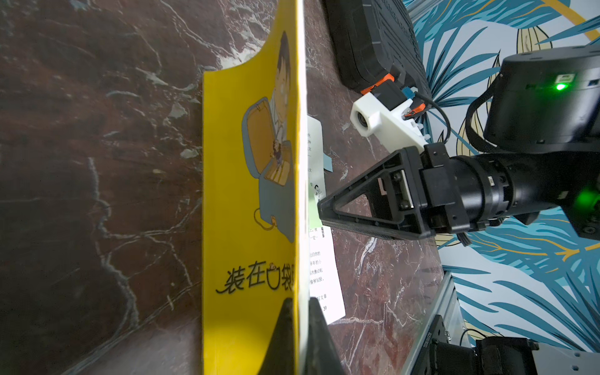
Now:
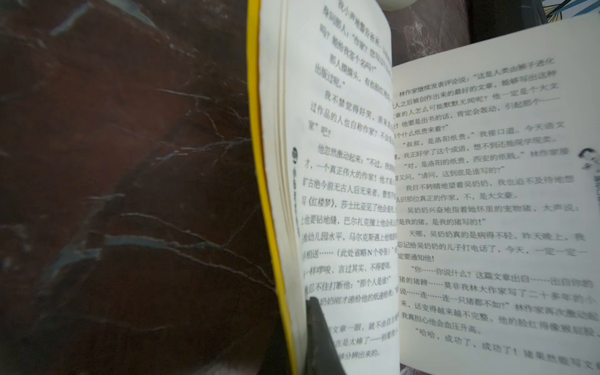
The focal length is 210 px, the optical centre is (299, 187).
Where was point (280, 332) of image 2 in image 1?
on the gripper
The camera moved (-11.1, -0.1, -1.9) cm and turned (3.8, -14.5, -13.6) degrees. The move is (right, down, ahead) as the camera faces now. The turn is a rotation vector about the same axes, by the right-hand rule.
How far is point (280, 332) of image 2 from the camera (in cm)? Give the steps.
Same point in image 1: it moves with the camera, so can't triangulate
Depth ≈ 7.2 cm
